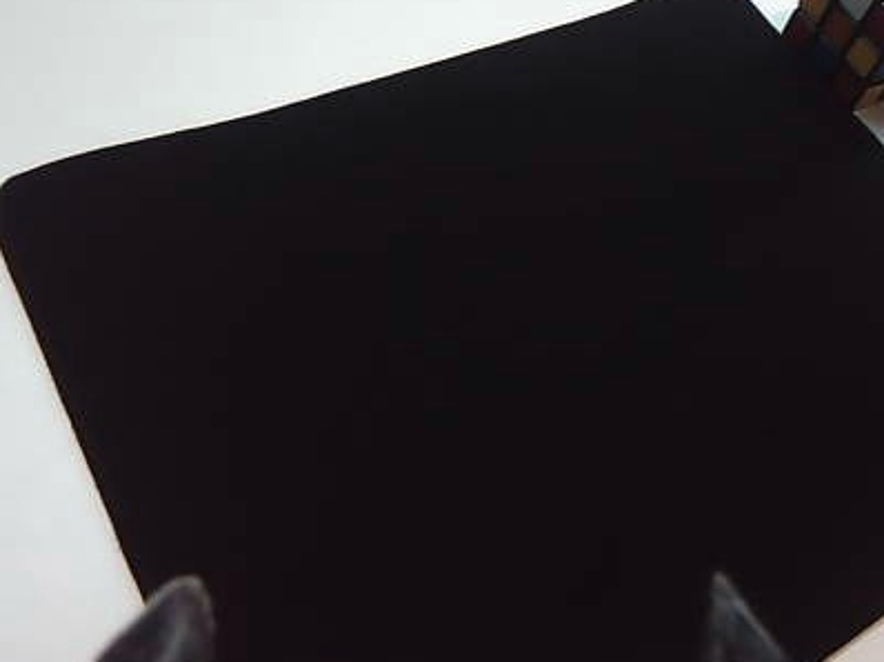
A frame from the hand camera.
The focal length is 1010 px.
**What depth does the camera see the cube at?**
45.9 centimetres

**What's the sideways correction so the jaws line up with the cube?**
Right: 15.7 centimetres

